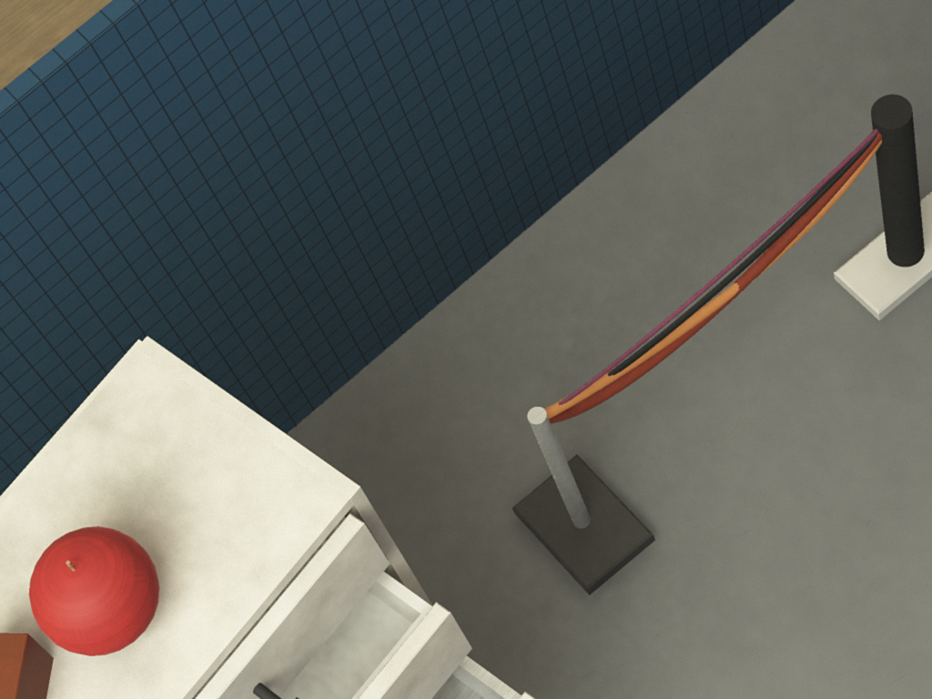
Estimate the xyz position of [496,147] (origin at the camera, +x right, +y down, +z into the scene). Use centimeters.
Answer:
(3.0, -19.7, 239.3)

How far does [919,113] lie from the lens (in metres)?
2.01

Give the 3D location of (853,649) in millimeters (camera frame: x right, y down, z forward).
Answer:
(288, 223, 1818)

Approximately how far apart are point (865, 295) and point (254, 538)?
0.65m

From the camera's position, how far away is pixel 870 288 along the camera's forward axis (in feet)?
6.34

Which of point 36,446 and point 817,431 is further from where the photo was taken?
point 36,446

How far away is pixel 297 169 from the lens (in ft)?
7.20

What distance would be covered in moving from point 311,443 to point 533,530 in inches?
8.26

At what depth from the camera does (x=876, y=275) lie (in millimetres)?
1936

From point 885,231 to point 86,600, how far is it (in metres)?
0.77

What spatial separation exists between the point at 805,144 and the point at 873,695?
0.48 meters

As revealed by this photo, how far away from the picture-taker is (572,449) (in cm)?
193.9

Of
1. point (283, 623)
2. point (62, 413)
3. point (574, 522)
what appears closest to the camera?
point (283, 623)

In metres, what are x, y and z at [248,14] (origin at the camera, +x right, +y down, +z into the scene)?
(-0.179, -0.275, 2.007)

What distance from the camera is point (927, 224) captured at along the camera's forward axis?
6.388 feet

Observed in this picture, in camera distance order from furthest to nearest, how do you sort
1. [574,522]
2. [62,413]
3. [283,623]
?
[62,413], [574,522], [283,623]

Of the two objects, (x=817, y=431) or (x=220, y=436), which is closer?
(x=220, y=436)

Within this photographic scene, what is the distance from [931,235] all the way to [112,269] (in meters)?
0.70

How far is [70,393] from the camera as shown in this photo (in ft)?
7.18

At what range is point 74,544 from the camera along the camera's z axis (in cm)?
143.6

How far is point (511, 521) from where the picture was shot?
192.2cm

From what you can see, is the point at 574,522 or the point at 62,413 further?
the point at 62,413

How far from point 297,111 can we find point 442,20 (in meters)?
0.16
